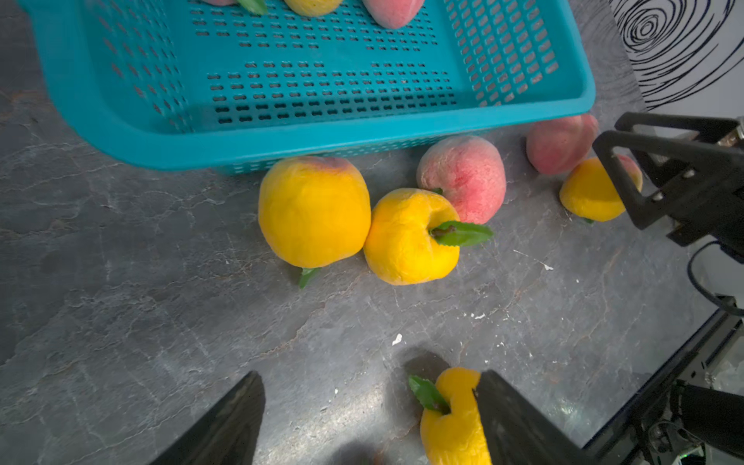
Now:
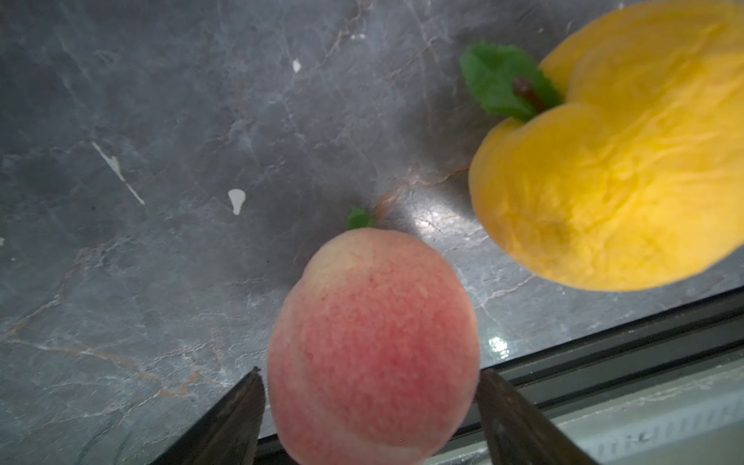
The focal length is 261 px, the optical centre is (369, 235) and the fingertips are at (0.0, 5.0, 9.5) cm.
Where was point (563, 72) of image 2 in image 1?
[447, 395]
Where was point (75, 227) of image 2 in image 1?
out of view
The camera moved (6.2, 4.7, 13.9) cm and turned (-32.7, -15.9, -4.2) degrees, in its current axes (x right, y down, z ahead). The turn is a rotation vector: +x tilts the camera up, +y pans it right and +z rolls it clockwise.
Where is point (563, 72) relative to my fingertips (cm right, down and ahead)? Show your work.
In image 1: (447, 395)
Lens distortion: small, but non-square pixels can throw off triangulation
Estimated depth ~ 7.7 cm
Right of the camera ~ 5.7 cm
Down from the camera ~ -4.5 cm
Offset = (right, down, depth) - fingertips = (5.7, -4.5, 7.7) - (0.0, 5.0, 9.5) = (5.7, -9.5, -1.8) cm
If I closed now, would that point be between the fingertips? no
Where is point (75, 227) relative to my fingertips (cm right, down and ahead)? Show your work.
In image 1: out of view, so can't triangulate
Estimated depth ~ 11.0 cm
Right of the camera = (x - centre x) * depth / focal length = (75 - 369) * 11.0 / 261 = -12.4 cm
Down from the camera = (y - centre y) * depth / focal length = (227 - 235) * 11.0 / 261 = -0.3 cm
Offset = (right, down, depth) - fingertips = (-12.4, -0.3, 11.0) - (0.0, 5.0, 9.5) = (-12.4, -5.3, 1.5) cm
If I closed now, would that point be between the fingertips? no
